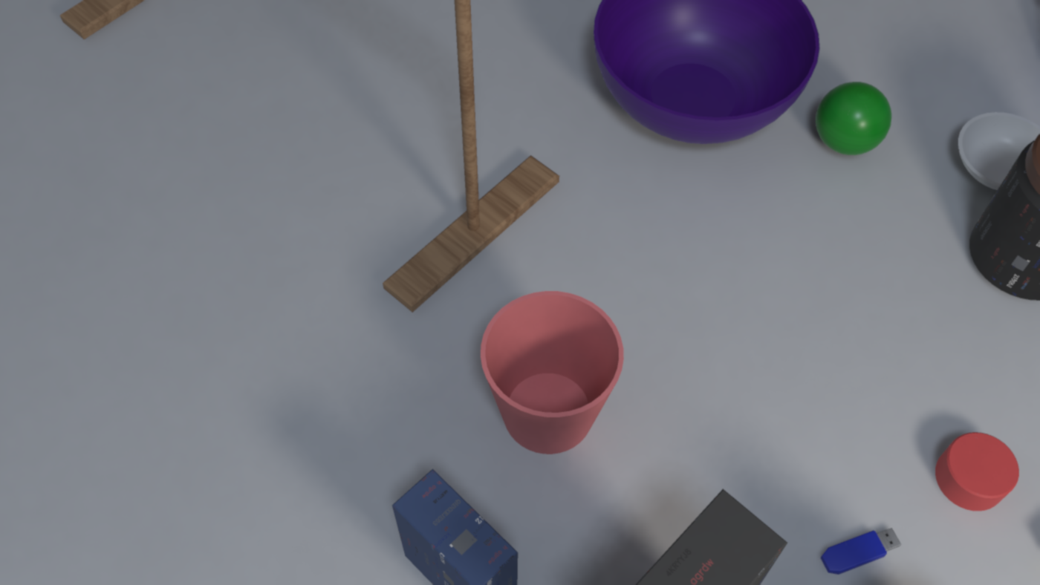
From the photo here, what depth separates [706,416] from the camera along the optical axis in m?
0.757

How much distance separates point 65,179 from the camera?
2.815 feet

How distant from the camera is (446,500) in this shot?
62.7cm

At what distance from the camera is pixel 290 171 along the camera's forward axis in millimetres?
863

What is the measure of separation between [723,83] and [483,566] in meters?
0.480

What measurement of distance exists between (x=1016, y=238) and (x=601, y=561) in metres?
0.363

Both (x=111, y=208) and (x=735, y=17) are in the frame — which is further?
(x=735, y=17)

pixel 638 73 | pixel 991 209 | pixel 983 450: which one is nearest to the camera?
pixel 983 450

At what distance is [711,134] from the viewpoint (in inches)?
32.16

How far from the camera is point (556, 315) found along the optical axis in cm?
72.0

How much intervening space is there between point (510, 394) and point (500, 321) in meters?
0.079

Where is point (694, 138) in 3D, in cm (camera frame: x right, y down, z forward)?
(13.1, -11.5, 82.6)

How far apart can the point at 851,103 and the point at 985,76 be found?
0.167 m

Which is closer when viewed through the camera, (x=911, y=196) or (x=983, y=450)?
(x=983, y=450)

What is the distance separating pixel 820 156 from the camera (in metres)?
0.875

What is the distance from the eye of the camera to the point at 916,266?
0.821 meters

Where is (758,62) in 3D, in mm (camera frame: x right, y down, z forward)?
(196, -188, 904)

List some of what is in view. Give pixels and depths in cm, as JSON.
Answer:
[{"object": "bowl", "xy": [994, 145], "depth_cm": 87.7}]
